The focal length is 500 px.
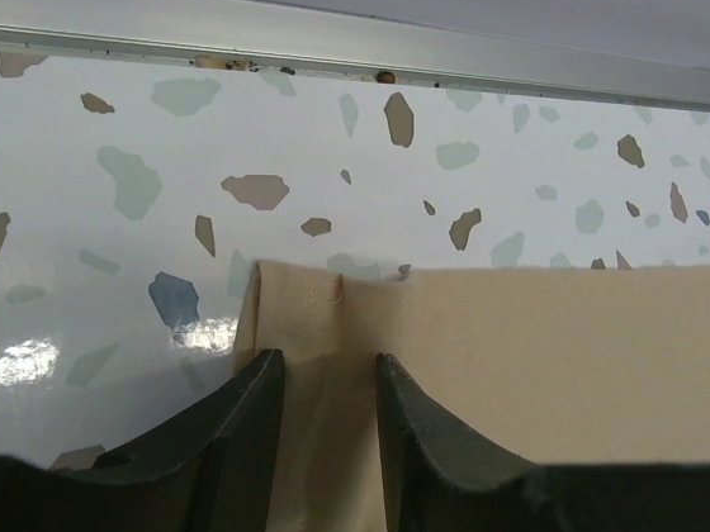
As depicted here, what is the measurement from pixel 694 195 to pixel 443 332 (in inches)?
6.86

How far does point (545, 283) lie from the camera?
0.205 meters

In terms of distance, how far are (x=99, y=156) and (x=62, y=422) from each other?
0.241ft

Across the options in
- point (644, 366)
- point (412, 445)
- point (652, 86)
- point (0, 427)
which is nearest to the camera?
point (412, 445)

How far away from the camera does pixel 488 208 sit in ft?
0.645

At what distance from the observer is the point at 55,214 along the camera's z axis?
0.133 m

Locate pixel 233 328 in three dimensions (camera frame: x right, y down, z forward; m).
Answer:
(-0.037, 0.019, 0.150)

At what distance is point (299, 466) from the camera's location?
0.498 ft

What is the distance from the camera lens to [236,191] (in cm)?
15.5

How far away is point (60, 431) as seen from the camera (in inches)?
5.02

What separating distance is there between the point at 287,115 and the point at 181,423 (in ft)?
0.362

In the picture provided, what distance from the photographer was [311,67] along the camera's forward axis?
0.627 feet

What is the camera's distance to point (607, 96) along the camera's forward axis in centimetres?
26.0

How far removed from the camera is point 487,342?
7.43 inches

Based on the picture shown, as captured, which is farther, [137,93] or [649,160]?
[649,160]

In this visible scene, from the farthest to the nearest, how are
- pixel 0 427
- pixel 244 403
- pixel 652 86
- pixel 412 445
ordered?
pixel 652 86
pixel 0 427
pixel 244 403
pixel 412 445

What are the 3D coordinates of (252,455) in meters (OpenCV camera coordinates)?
(-0.023, 0.042, 0.107)

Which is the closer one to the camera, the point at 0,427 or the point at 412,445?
the point at 412,445

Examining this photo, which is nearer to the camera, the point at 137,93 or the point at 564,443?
the point at 137,93

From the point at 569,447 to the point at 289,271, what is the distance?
13.8 centimetres

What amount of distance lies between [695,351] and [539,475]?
260 millimetres

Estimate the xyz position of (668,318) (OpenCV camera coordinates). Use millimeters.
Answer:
(152, 25, 236)

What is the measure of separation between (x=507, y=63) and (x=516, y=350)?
133 millimetres
